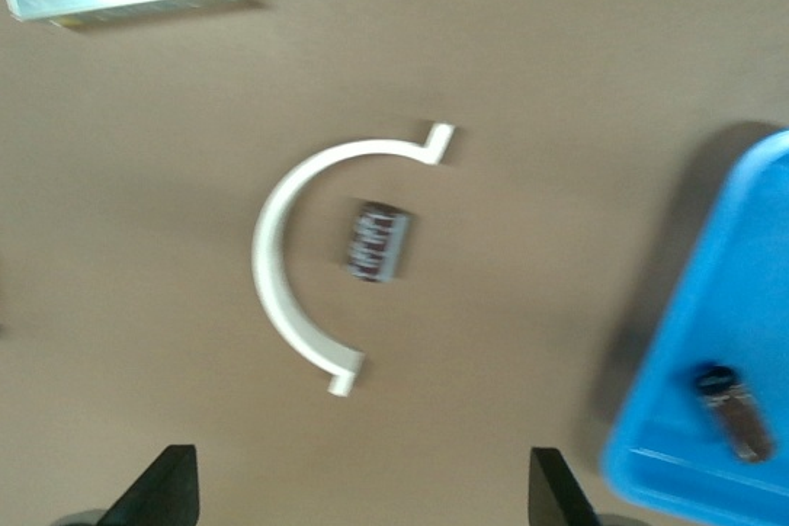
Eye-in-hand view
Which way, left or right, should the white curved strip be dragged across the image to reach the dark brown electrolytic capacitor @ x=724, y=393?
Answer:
right
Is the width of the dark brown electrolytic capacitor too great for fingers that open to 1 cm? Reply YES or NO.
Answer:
YES
